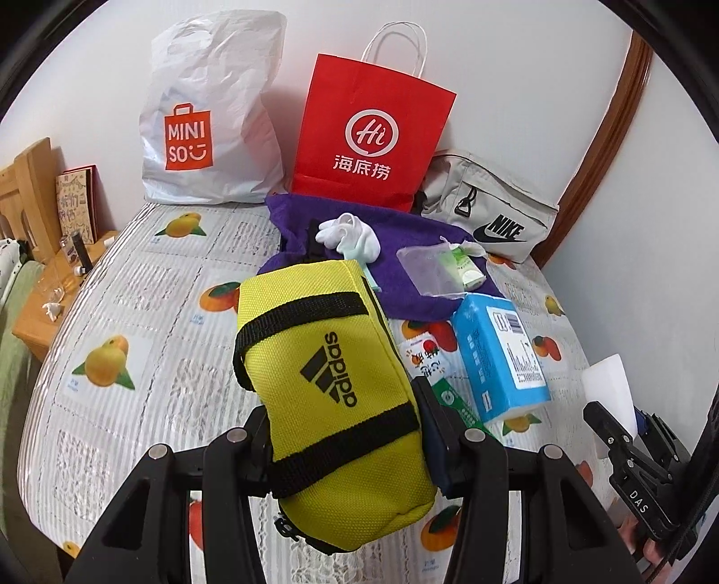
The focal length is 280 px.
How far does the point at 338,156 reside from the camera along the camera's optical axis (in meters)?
0.408

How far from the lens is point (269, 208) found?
1.261ft

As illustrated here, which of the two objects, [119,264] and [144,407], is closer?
[144,407]

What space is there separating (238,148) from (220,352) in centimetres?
27.6

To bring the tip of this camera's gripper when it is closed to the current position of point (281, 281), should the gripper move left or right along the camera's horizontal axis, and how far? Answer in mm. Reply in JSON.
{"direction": "left", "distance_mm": 29}

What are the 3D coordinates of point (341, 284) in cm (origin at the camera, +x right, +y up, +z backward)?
(-0.5, 1.1, -11.0)

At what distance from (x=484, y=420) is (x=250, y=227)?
1.364 feet

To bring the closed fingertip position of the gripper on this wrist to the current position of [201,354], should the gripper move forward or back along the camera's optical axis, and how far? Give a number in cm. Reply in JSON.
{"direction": "forward", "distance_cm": 11.5}

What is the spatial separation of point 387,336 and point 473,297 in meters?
0.261

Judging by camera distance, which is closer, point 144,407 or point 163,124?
point 144,407

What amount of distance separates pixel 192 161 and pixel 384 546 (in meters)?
0.511

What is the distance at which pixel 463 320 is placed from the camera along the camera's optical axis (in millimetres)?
340

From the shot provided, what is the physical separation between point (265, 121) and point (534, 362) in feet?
1.656

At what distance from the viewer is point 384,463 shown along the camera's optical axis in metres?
0.080

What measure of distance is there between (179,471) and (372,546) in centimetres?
20.3

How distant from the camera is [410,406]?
0.091m

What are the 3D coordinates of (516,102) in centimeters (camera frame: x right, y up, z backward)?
(36.0, 46.9, -40.2)

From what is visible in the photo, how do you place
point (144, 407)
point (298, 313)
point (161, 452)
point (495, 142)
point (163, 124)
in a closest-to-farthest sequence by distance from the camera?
point (161, 452), point (298, 313), point (144, 407), point (163, 124), point (495, 142)

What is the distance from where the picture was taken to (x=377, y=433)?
8.4cm

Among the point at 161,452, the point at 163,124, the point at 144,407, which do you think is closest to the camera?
the point at 161,452

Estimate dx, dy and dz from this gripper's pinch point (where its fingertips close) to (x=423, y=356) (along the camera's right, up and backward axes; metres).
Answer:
(0.080, -0.017, -0.184)

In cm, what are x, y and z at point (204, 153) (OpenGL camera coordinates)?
(-21.1, 22.3, -29.9)

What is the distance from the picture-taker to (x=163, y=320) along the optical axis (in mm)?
252

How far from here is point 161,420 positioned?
191 mm

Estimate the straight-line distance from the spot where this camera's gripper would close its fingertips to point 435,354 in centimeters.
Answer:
21.6

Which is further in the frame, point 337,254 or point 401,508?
point 337,254

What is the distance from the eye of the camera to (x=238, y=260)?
0.336 meters
